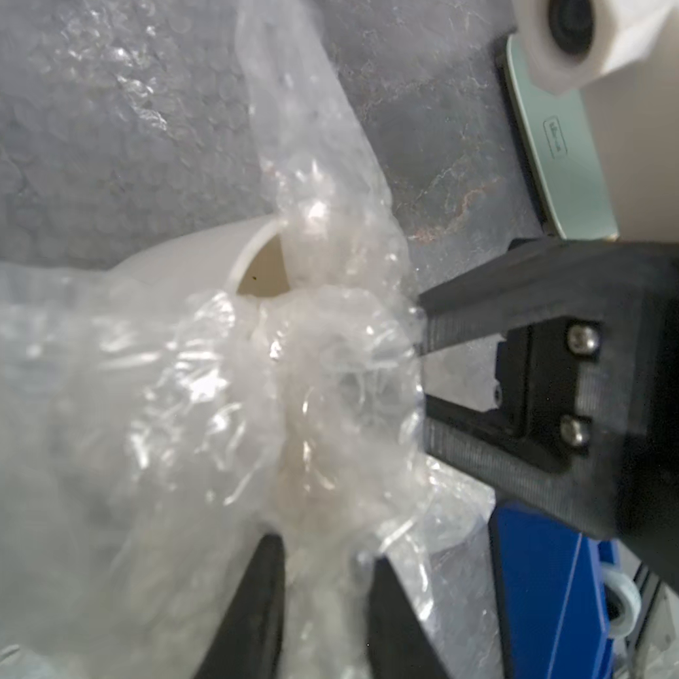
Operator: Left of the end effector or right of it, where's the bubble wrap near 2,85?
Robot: left
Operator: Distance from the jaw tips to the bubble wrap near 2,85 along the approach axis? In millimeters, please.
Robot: approximately 100 millimeters
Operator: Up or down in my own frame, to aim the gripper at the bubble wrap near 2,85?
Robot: up
